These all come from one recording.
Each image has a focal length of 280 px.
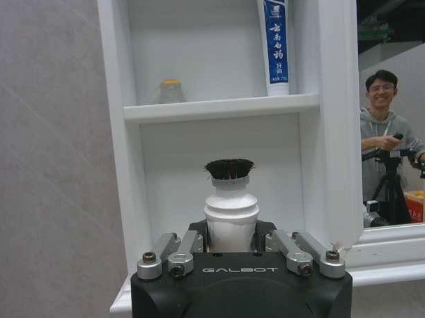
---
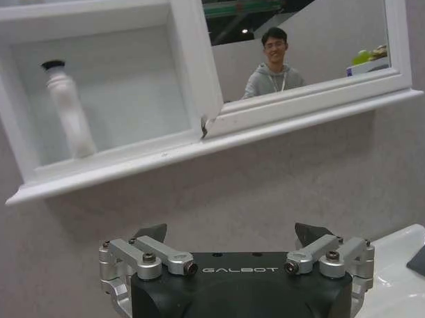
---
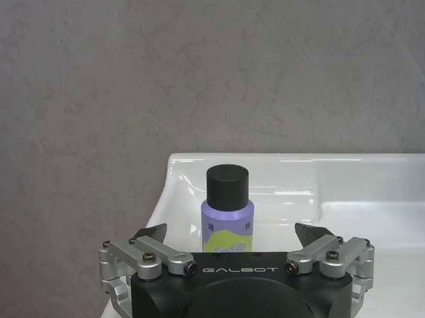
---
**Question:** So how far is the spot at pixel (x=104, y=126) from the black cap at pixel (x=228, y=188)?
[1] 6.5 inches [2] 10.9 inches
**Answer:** [2]

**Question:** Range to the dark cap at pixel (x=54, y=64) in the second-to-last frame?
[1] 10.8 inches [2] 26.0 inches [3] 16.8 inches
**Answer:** [3]

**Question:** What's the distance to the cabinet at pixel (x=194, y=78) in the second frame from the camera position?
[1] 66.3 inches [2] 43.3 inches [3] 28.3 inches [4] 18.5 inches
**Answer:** [4]

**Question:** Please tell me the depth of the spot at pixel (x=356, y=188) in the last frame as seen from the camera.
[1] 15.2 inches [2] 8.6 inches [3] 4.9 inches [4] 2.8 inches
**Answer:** [1]

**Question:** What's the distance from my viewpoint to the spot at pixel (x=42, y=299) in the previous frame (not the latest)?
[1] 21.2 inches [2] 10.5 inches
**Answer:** [1]

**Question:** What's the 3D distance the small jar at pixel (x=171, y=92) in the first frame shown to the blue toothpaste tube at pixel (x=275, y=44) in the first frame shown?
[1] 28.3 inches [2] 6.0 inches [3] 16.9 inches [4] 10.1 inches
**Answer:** [2]

